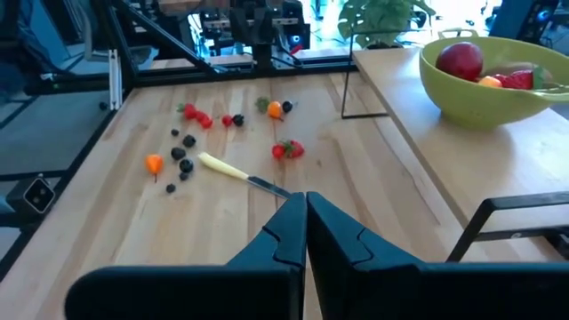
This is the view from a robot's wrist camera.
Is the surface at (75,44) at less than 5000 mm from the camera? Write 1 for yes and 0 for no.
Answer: 1
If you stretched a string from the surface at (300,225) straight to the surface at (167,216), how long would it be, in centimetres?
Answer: It's about 41.1 cm.
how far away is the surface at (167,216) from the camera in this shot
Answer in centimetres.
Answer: Somewhere near 44.0 cm.
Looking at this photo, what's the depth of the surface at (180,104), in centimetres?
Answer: 66.1 cm from the camera.
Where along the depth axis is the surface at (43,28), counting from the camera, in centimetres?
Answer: Depth: 287.3 cm.
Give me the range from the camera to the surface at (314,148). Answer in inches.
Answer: About 21.7 in.
